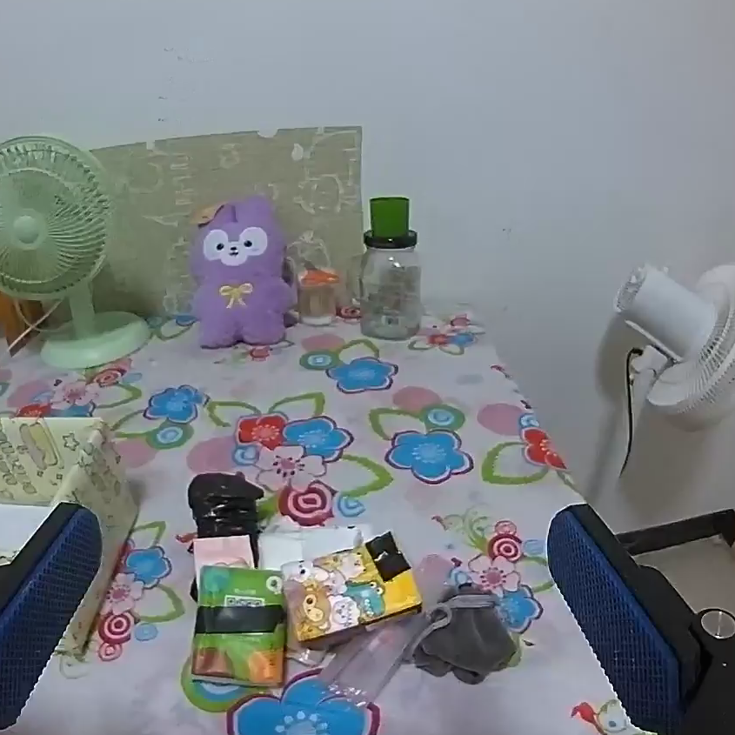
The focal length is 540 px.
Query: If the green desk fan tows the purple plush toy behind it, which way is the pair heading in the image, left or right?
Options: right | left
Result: left
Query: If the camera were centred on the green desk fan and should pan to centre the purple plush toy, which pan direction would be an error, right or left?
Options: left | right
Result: left
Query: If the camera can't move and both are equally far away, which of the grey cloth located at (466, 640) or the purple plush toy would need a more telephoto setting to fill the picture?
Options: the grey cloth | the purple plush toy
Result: the grey cloth
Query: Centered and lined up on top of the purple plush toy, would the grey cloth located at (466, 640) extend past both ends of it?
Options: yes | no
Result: no
